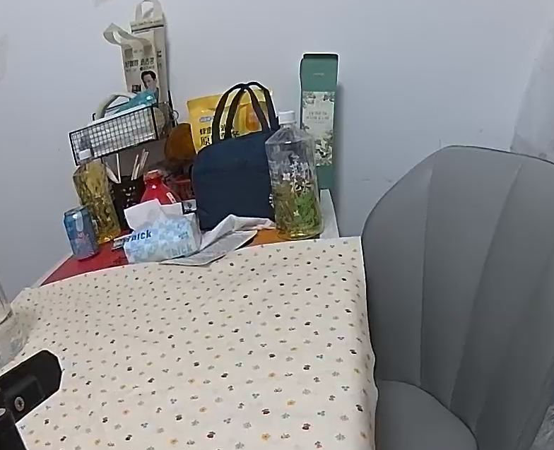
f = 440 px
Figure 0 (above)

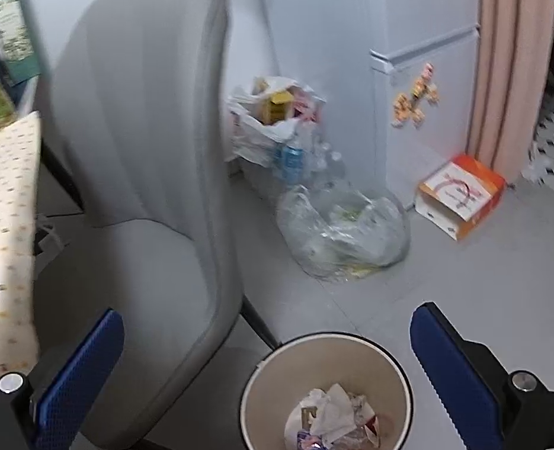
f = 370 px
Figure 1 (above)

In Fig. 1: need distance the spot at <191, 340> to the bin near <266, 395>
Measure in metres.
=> Around 0.152 m, point to point.
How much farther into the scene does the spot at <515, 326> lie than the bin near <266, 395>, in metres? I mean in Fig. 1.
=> 0.302 m farther.
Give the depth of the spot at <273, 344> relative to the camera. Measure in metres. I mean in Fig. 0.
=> Around 0.484 m.
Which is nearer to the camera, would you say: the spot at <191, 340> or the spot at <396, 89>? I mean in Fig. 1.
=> The spot at <191, 340>, I think.
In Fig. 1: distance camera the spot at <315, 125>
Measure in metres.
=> 1.107 m.
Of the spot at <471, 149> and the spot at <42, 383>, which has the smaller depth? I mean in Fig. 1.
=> That would be the spot at <42, 383>.
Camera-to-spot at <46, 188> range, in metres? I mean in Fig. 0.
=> About 1.267 m from the camera.
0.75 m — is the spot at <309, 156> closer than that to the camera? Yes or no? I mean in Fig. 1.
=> no
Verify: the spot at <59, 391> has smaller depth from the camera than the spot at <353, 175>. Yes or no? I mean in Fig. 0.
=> yes
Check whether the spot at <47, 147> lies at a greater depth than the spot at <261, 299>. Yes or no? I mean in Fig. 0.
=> yes
